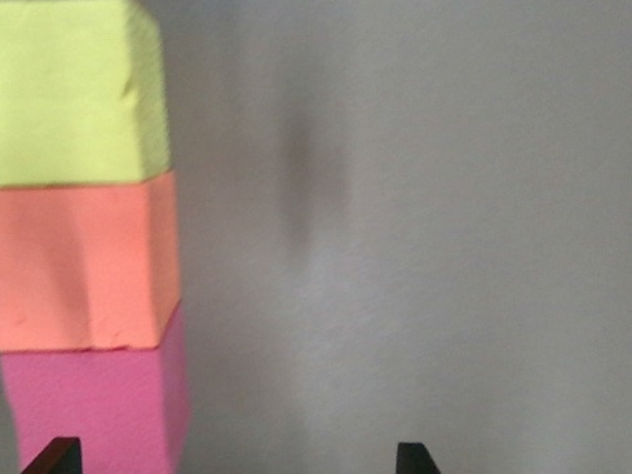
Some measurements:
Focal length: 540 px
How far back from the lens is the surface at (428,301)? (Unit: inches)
9.9 inches
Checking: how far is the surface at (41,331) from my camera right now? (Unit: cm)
18.0 centimetres
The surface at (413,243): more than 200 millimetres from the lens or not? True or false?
true
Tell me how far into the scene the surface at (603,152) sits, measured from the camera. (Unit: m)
0.247 metres
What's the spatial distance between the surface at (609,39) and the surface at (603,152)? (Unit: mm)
47 millimetres
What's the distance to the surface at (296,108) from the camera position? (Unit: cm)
23.0 centimetres
